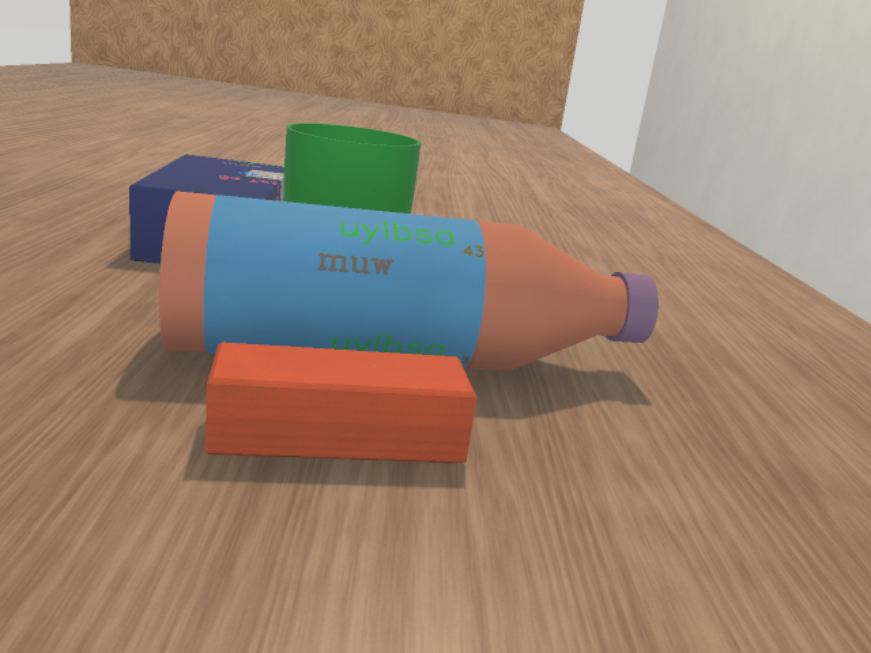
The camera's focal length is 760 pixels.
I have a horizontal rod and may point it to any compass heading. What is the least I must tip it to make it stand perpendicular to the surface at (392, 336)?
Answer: 18°
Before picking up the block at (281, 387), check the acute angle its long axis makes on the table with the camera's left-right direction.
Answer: 9°
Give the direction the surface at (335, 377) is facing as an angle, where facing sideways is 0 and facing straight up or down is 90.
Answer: 89°
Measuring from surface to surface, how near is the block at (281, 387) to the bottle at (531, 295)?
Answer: 24 mm
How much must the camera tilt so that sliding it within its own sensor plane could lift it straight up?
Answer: 20°
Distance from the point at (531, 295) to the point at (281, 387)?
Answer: 108 mm
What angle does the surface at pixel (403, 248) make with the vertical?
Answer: 48°
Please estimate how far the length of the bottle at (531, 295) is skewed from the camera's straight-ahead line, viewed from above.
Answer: 79°
